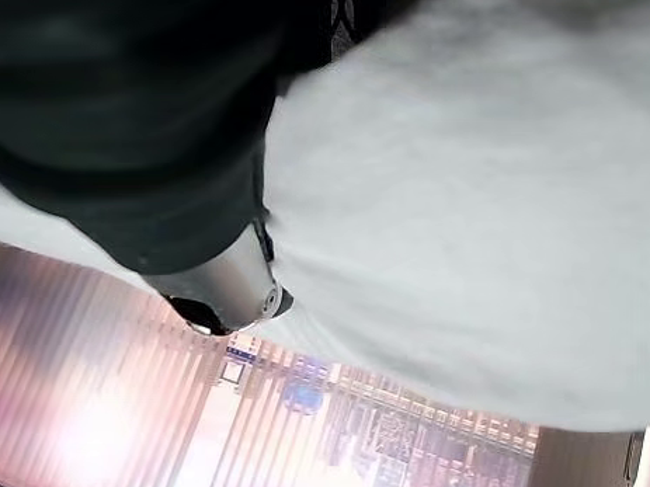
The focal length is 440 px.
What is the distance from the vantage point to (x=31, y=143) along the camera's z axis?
77mm

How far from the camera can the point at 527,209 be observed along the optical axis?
9.1 cm

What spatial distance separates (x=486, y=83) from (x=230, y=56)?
0.045 meters

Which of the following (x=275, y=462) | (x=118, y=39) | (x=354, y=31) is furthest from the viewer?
(x=275, y=462)

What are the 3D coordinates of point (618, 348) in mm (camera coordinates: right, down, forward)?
(71, 25, 107)

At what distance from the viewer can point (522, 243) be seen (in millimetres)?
95

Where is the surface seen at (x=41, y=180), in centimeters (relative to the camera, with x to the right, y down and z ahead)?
(-5.4, -1.2, 8.4)

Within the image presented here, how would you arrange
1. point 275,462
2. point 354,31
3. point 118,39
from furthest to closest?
point 275,462 → point 354,31 → point 118,39

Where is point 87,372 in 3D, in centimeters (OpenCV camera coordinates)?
(-76.6, 41.7, 141.2)

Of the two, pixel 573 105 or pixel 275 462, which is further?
pixel 275 462

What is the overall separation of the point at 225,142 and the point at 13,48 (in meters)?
0.035

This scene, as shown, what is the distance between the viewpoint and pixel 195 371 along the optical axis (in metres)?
1.409

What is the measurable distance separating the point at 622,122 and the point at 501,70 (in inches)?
0.89

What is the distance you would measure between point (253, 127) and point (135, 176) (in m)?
0.025

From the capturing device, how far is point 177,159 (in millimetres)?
83

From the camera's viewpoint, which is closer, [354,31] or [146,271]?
[354,31]

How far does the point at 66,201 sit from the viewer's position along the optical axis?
3.32 inches

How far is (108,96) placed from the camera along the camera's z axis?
67mm

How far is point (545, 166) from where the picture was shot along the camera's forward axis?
0.085 metres

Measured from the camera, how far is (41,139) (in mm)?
75

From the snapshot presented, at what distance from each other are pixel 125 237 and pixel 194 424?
55.36 inches

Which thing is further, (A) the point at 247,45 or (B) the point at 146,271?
(B) the point at 146,271

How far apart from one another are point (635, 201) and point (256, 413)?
1398 mm
